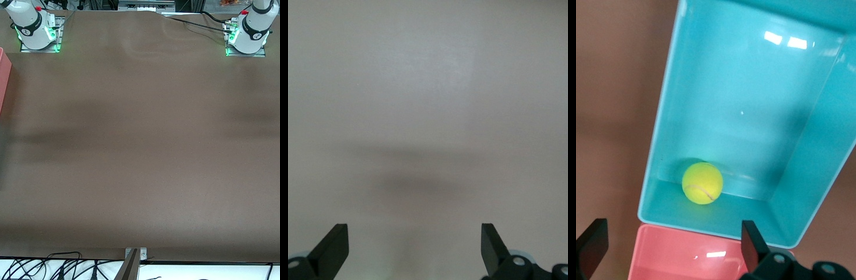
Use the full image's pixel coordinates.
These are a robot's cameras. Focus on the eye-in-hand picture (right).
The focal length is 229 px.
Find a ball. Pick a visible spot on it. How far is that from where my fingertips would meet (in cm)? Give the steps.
Where the fingertips would meet: pixel (676, 224), depth: about 16.4 cm
Ball: pixel (703, 183), depth: about 34.4 cm
Ahead = object depth - fingertip depth = 34.4 - 16.4 = 18.0 cm
Right of the fingertips: about 2.9 cm
Down from the fingertips: about 0.3 cm
Distance = sqrt(ahead^2 + right^2 + down^2) = sqrt(18.0^2 + 2.9^2 + 0.3^2) = 18.2 cm
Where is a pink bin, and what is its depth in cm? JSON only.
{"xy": [690, 265], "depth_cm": 48.6}
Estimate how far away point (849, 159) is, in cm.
39.6
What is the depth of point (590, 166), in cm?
39.4
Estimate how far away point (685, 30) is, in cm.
31.0
